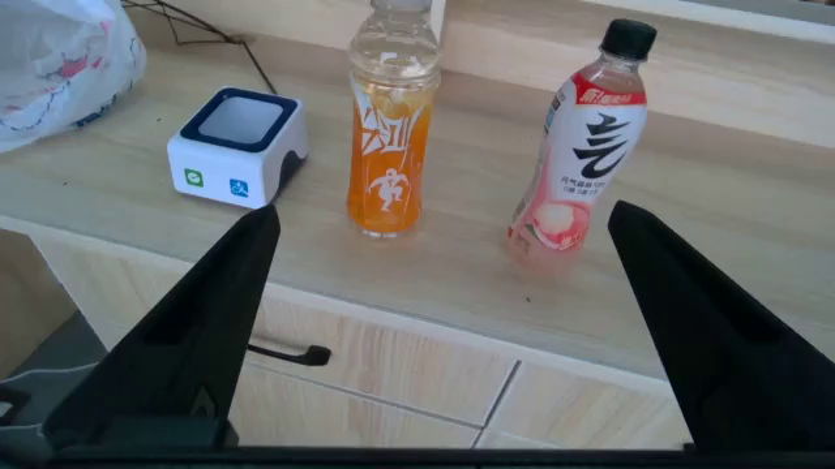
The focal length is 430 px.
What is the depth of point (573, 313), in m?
0.36
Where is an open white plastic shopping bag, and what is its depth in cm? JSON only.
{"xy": [59, 59], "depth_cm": 56.1}
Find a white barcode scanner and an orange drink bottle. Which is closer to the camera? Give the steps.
White barcode scanner: pixel (235, 147), depth: about 38.1 cm
Orange drink bottle: pixel (389, 130), depth: about 31.3 cm
Depths: 31.3 < 38.1
Closer to the camera: orange drink bottle
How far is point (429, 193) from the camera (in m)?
0.45
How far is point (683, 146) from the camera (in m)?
0.56
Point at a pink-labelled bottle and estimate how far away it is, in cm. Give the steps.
Location: (579, 147)
Edges: (545, 122), (629, 153)
Size in the image = sqrt((629 - 545)^2 + (153 - 122)^2) = 90 px
Actual size: about 5.9 cm
Depth = focal length * actual size / size in the image = 430 * 5.9 / 90 = 28.2 cm
